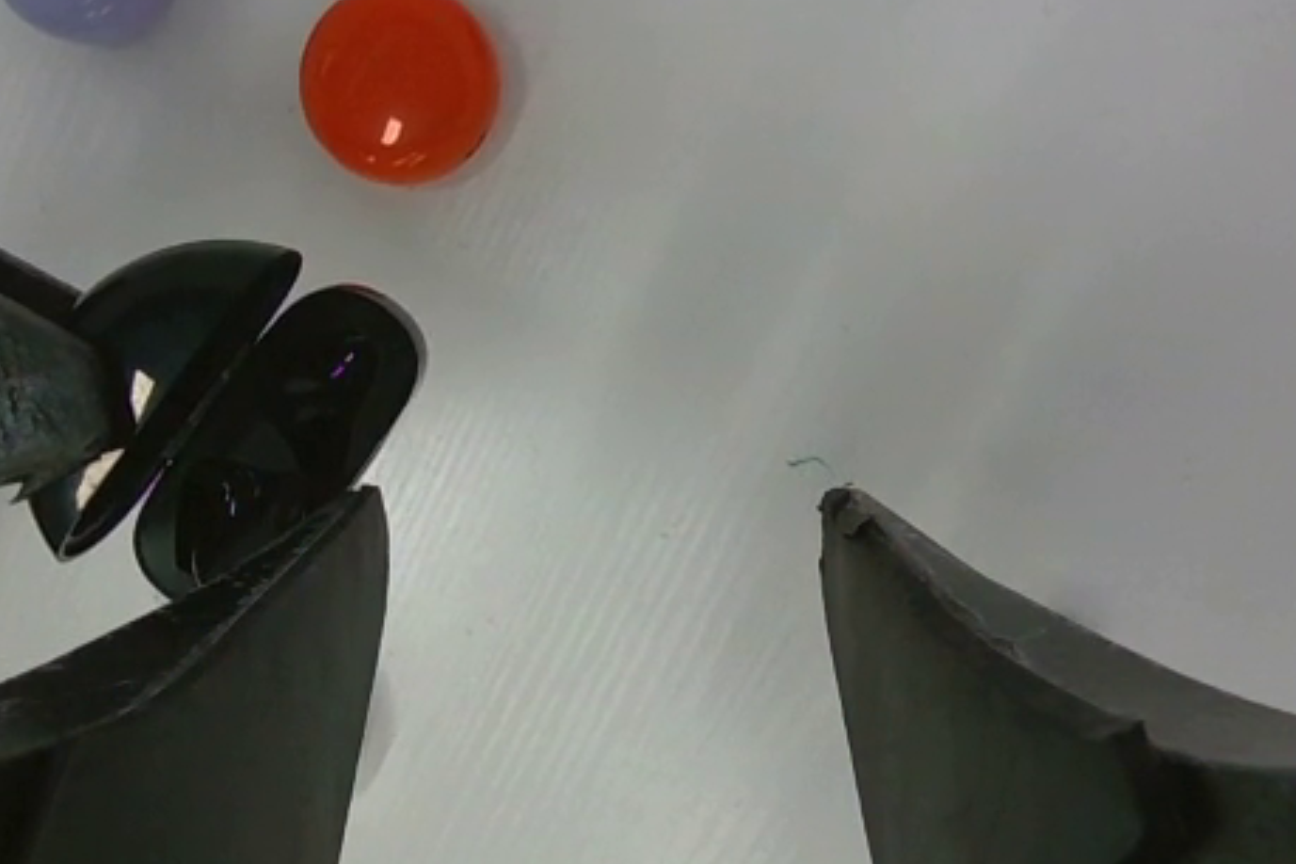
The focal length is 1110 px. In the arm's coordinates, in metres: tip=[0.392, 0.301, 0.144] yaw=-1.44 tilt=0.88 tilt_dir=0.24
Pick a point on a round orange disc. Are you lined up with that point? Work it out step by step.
Round orange disc: at (399, 60)
Spot straight below the gripper: (672, 446)
Offset right in the image ≈ -0.063 m
Offset up in the image ≈ 0.094 m
Image right, in the arm's axes = (cos(yaw), sin(yaw)) = (cos(-1.44), sin(-1.44)) = (0.130, -0.991)
Image up, in the arm's axes = (-sin(yaw), cos(yaw)) = (0.991, 0.130)
Move = offset right · image right + offset up · image up = -0.063 · (0.130, -0.991) + 0.094 · (0.991, 0.130) = (0.085, 0.075) m
New position = tip + move = (0.392, 0.301) + (0.085, 0.075) = (0.477, 0.376) m
Length of the move = √(0.085² + 0.075²) = 0.113 m
Lined up (within 0.02 m)? 0.113 ≥ 0.02, so no
